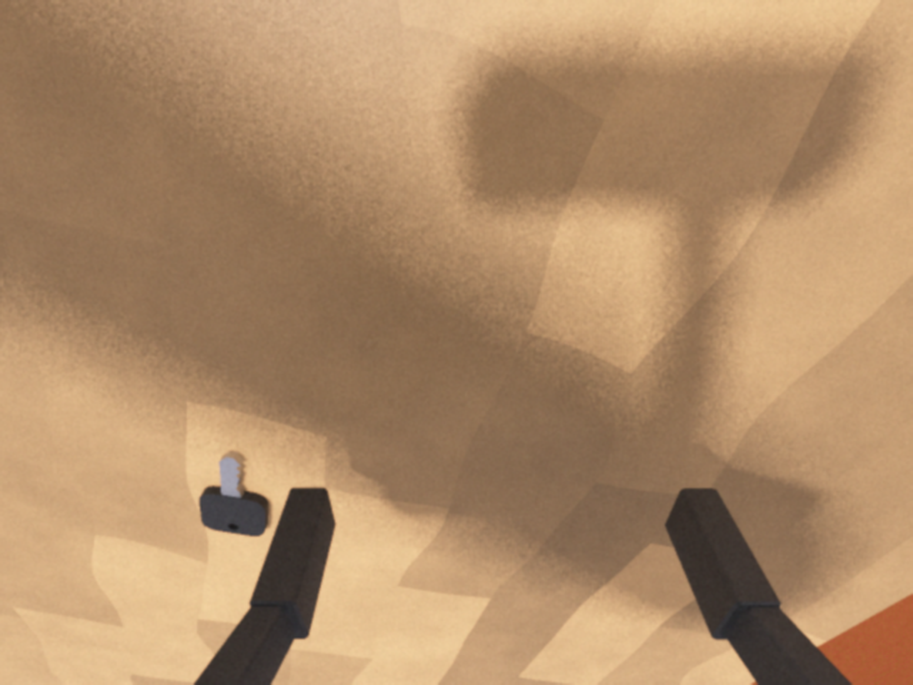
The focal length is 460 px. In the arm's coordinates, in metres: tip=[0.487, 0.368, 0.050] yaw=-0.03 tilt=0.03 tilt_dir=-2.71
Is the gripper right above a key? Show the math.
Key: pixel (233, 503)
Going straight down, the gripper lands at: (498, 443)
Error right in the image ≈ -0.091 m
Error up in the image ≈ -0.030 m
Image right, in the arm's axes = (cos(yaw), sin(yaw)) = (cos(-0.03), sin(-0.03)) = (1.000, -0.030)
Image up, in the arm's axes = (-sin(yaw), cos(yaw)) = (0.030, 1.000)
Move = error right × image right + error up × image up = -0.091 × (1.000, -0.030) + (-0.030) × (0.030, 1.000) = (-0.092, -0.027) m
New position = tip + move = (0.487, 0.368) + (-0.092, -0.027) = (0.395, 0.341) m
Length of the move = √((-0.092)² + (-0.027)²) = 0.096 m
Lined up (within 0.02 m)? 0.096 ≥ 0.02, so no
